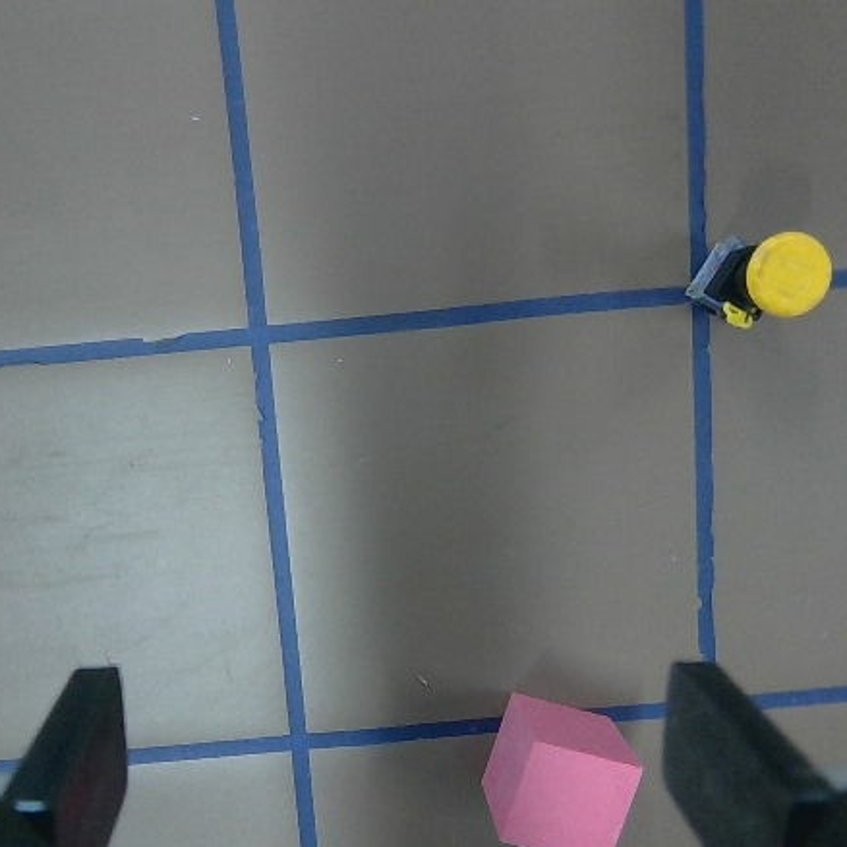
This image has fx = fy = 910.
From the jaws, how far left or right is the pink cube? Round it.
Just about 0.10 m to the right.
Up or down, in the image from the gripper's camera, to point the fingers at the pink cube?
Should be down.
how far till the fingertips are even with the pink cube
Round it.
It's 0.28 m.
